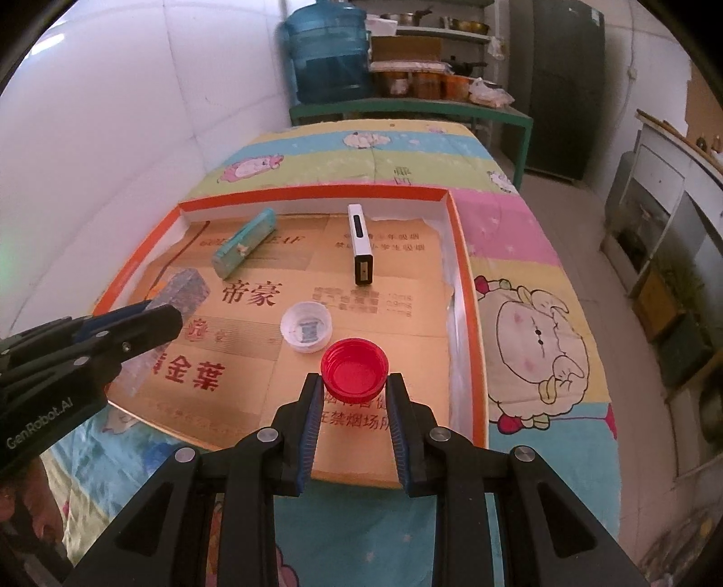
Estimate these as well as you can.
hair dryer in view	no
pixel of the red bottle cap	(355, 365)
